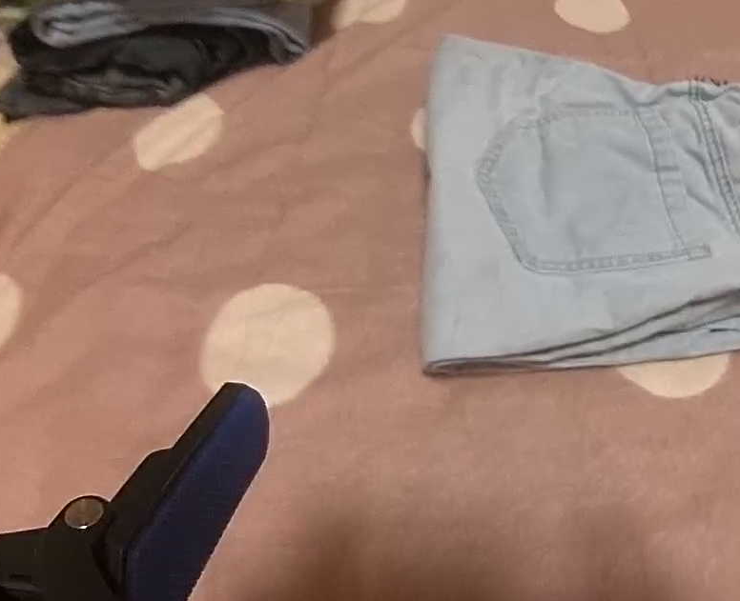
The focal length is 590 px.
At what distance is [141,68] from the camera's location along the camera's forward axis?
0.384m

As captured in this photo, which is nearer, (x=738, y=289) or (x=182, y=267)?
(x=738, y=289)

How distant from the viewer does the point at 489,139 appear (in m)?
0.301

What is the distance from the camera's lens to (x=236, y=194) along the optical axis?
13.52 inches

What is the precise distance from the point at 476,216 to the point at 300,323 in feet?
0.330

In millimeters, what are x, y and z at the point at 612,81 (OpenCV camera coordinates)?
(141, -130, 310)

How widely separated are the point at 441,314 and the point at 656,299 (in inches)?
3.76

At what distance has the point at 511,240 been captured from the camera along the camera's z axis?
0.271 meters

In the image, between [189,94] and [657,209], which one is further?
[189,94]

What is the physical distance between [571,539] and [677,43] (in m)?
0.390

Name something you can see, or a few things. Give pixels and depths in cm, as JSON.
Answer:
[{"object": "pink polka-dot bedspread", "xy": [235, 176], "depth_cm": 35.2}, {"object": "light blue denim pants", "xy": [616, 214], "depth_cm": 26.5}]

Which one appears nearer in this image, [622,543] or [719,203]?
[622,543]

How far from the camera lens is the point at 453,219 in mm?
281

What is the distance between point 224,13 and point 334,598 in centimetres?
36.4

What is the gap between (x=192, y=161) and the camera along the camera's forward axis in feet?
1.189

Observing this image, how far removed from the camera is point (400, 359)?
270 millimetres

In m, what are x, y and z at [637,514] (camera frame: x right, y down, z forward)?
(0.103, 0.092, 0.213)

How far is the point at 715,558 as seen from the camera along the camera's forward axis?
194 mm
